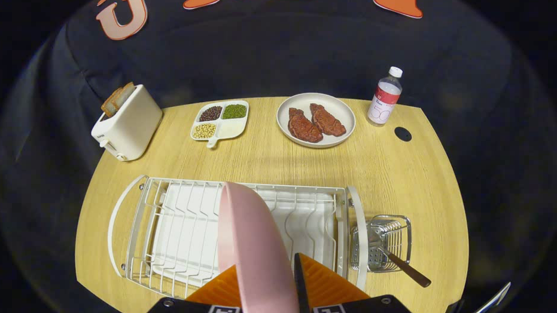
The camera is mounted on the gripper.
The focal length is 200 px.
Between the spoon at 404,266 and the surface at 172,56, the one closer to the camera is the spoon at 404,266.
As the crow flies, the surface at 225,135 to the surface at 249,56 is 11.4 in.
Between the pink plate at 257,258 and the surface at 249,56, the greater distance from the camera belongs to the surface at 249,56.
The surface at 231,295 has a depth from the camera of 2.9 in.
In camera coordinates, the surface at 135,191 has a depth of 15.1 in.
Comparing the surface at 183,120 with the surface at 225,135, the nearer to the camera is the surface at 225,135.
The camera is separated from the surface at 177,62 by 20.5 in.
